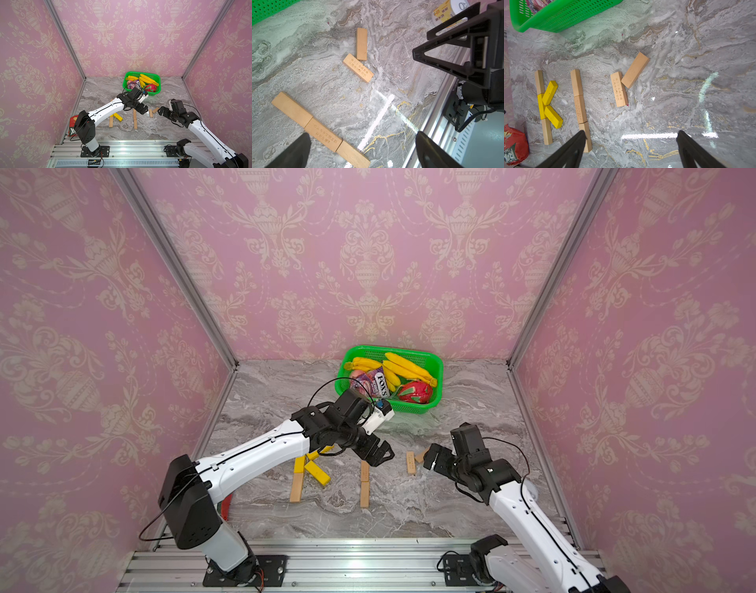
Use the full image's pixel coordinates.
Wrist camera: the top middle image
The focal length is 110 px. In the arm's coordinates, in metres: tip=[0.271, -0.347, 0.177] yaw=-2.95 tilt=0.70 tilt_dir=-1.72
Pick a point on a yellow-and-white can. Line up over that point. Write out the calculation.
Yellow-and-white can: pixel (447, 10)
Where the gripper would land: (343, 111)
Offset right in the picture ~ 0.278 m
Offset up in the picture ~ 0.251 m
Picture right, in the arm's axes = (cos(yaw), sin(yaw)) = (cos(-2.95), sin(-2.95)) = (-0.982, -0.190)
Picture up, in the arm's axes = (-sin(yaw), cos(yaw)) = (0.190, -0.982)
Move = offset right * picture right + offset up * picture up = 0.278 * (-0.982, -0.190) + 0.251 * (0.190, -0.982) = (-0.225, -0.299) m
Target = tip + move = (0.271, -0.347) + (-0.225, -0.299) = (0.046, -0.646) m
Length of the move = sqrt((-0.225)**2 + (-0.299)**2) = 0.374 m
Lined up already (within 0.02 m)? 0.374 >= 0.02, so no
